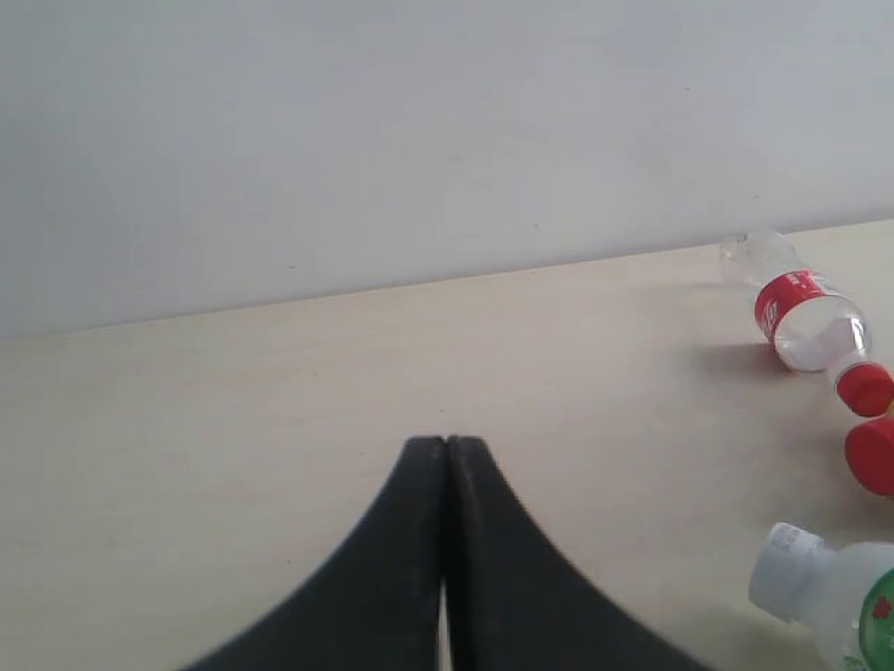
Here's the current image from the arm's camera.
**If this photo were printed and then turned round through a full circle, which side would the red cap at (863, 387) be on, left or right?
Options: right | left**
right

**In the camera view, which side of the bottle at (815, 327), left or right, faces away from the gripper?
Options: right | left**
right

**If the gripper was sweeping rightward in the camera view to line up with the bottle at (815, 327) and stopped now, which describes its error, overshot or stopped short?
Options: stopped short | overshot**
stopped short

